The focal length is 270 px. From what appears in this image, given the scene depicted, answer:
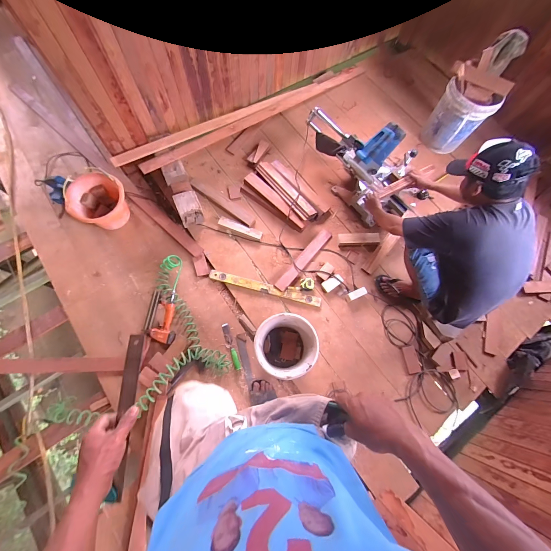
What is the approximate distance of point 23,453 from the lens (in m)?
1.169

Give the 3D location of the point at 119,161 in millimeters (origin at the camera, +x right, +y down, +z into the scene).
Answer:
(-843, -617, 1439)

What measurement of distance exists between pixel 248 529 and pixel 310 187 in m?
1.591

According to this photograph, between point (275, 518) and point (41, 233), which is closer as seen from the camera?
point (275, 518)

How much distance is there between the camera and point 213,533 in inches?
9.29

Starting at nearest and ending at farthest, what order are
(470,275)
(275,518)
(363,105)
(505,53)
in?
1. (275,518)
2. (470,275)
3. (505,53)
4. (363,105)

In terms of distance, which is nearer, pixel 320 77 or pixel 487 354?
pixel 487 354

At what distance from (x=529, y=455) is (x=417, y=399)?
0.406 m

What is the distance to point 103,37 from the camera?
1.063m

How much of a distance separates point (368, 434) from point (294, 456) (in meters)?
0.124

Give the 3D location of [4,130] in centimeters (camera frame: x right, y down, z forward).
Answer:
(-164.9, -88.3, 162.4)

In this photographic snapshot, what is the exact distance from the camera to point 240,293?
4.681 ft

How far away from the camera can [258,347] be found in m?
1.186

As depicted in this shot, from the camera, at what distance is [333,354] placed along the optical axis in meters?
1.357

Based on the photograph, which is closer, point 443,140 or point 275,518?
point 275,518

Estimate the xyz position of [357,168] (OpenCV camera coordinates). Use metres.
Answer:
(0.375, -0.488, 1.219)

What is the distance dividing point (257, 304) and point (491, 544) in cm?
117.6

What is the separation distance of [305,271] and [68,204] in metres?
1.255

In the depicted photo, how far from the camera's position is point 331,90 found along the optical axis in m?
1.702

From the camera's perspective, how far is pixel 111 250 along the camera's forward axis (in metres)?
1.487

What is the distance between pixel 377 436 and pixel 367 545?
0.213 metres

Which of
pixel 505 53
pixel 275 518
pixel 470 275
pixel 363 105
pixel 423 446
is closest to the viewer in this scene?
pixel 275 518

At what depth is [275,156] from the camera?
1.653 meters
